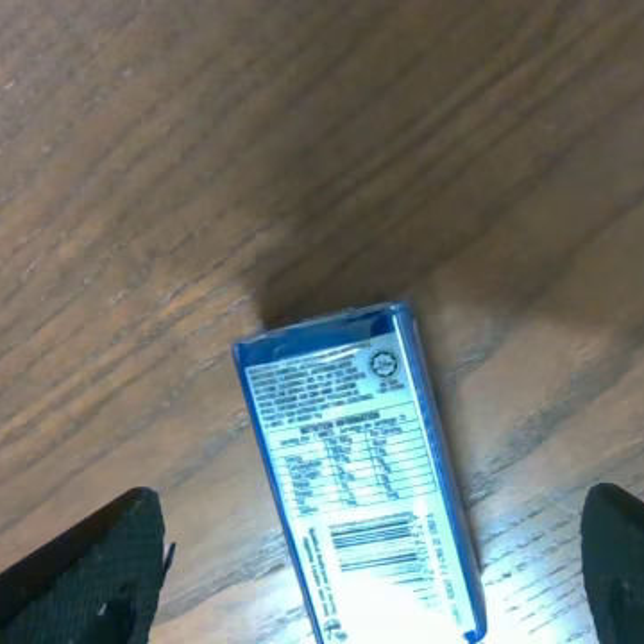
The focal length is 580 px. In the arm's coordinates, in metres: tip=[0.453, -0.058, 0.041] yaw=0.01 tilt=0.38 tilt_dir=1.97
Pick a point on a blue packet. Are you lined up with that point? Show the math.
Blue packet: pixel (331, 369)
Spot straight below the gripper: (384, 475)
Gap right in the picture: about -0.011 m
Gap up in the picture: about 0.022 m
Picture right, in the arm's axes = (cos(yaw), sin(yaw)) = (cos(0.01), sin(0.01)) = (1.000, 0.010)
Picture up, in the arm's axes = (-sin(yaw), cos(yaw)) = (-0.010, 1.000)
Move = gap right * picture right + gap up * picture up = -0.011 * (1.000, 0.010) + 0.022 * (-0.010, 1.000) = (-0.011, 0.022) m
Goal = tip + move = (0.453, -0.058) + (-0.011, 0.022) = (0.442, -0.036) m
Length of the move = sqrt((-0.011)^2 + 0.022^2) = 0.025 m
Lined up (within 0.02 m)? 0.025 >= 0.02, so no
